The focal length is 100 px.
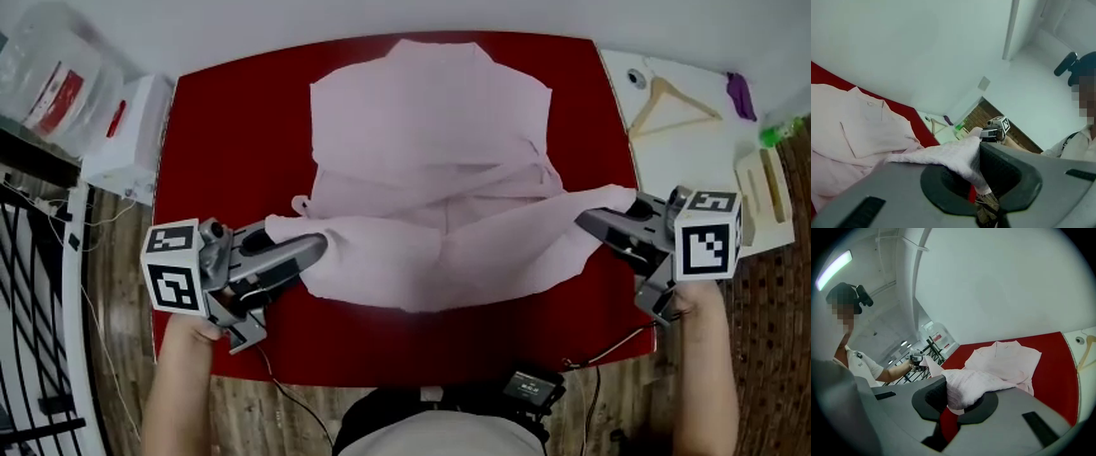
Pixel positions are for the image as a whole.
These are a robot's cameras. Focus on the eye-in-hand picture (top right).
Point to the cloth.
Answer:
(950, 158)

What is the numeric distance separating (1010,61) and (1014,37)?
57.8 cm

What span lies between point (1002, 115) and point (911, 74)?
4.418ft

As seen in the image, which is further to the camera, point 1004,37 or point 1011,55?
point 1011,55

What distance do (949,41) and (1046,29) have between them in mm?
1911

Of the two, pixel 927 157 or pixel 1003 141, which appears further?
pixel 1003 141

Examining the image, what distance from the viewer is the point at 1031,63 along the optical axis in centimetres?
127.0

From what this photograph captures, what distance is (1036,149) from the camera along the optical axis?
1272 mm

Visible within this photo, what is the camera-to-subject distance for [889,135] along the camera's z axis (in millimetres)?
423

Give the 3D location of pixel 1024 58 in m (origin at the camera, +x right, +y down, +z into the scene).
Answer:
(1.293, -1.008, 1.323)

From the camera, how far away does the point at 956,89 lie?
114.8cm

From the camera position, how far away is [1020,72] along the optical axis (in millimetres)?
1331

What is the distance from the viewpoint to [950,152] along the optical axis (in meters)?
0.097

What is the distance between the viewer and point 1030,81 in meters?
1.264

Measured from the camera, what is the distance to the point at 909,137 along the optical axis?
20.91 inches

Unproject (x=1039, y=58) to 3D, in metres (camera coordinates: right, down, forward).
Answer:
(1.634, -1.026, 1.221)

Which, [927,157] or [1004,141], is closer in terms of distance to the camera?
[927,157]

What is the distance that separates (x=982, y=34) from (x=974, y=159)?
0.950 meters
